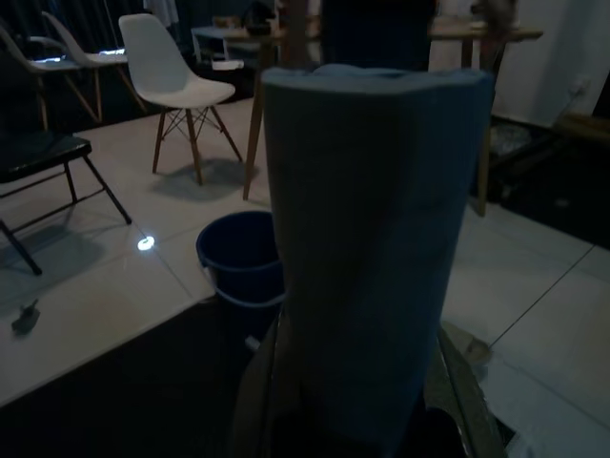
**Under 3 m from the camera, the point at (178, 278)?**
Yes.

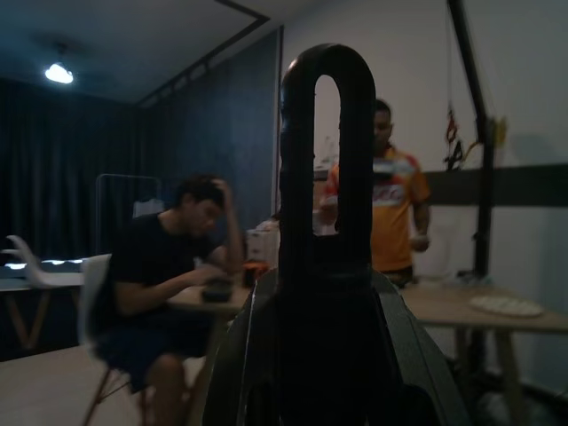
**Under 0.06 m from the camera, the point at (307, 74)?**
No.

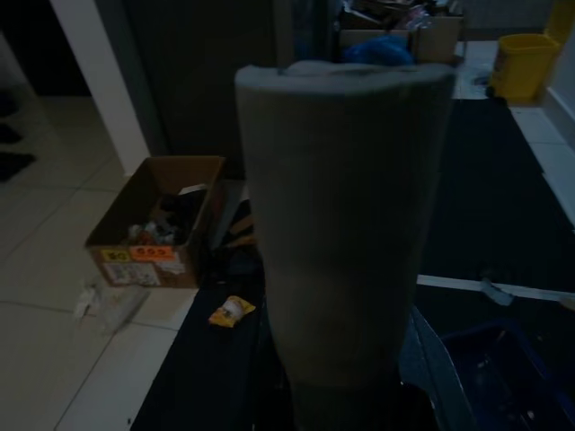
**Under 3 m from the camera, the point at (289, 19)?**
Yes.

